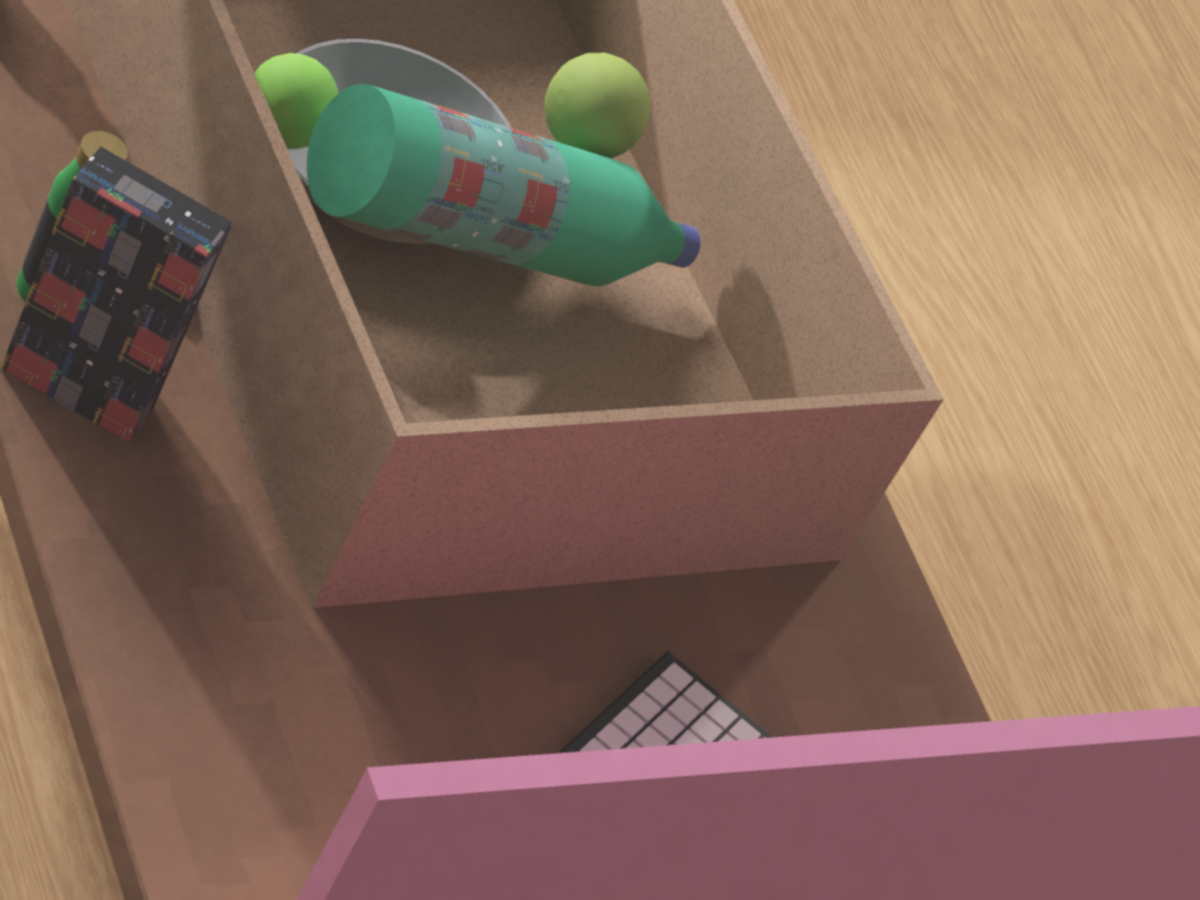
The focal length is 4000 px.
How much is the distance from the box at (115, 293) to the bottle at (488, 189)? Reply in plain English.
It's about 28 cm.
Can you tell how far the box at (115, 293) is from the camera? Reply in plain English.
Approximately 248 cm.
Judge whether the bottle at (488, 189) lies more than 600 cm away from the camera. Write 1 for yes and 0 for no.
0
please estimate depth for pixel (63, 442)
Reply in plain English.
About 254 cm.
